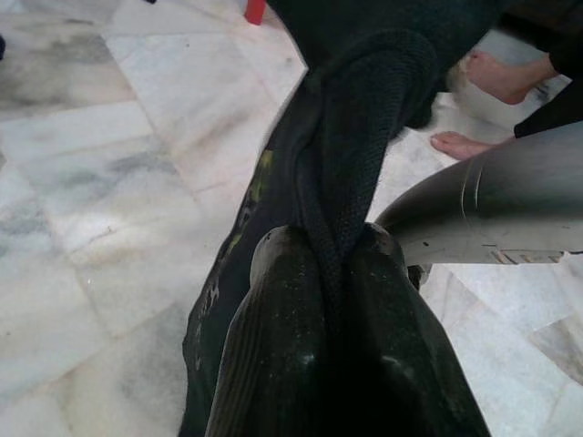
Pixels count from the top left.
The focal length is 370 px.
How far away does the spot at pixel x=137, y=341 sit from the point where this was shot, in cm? 67.8
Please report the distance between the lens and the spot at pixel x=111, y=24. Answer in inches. 38.9
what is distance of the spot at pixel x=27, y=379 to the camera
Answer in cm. 62.9
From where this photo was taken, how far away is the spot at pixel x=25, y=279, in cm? 69.3
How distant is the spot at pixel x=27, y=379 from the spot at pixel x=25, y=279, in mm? 181
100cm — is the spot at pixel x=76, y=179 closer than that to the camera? yes
